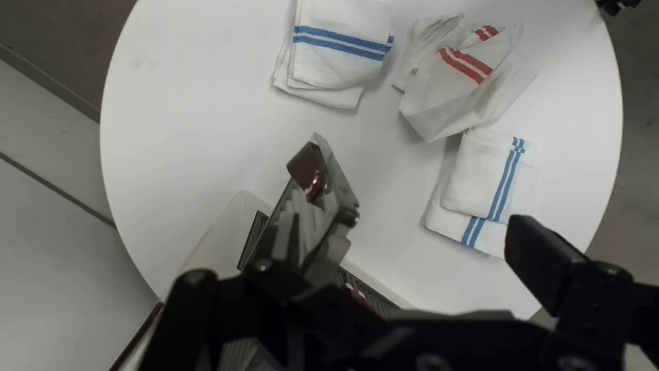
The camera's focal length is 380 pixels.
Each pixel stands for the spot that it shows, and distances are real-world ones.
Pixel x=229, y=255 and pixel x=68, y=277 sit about 19 in from each other.
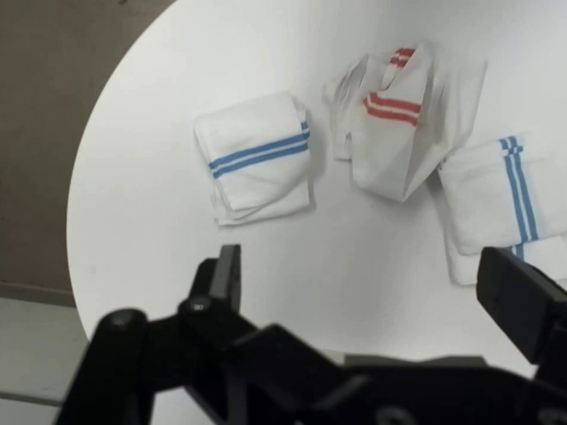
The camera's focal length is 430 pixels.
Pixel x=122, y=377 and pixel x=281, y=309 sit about 24 in from each other.
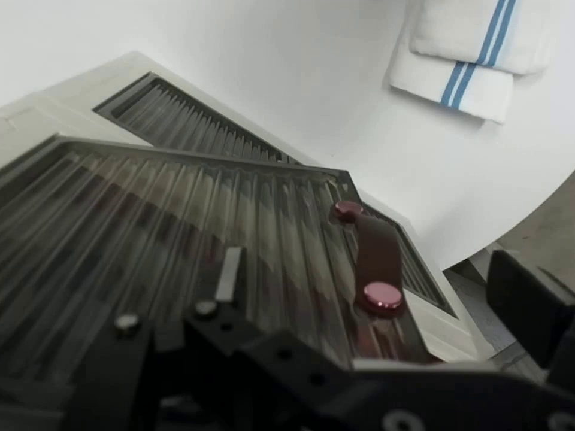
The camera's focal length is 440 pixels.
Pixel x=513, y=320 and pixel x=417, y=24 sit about 19 in from each other.
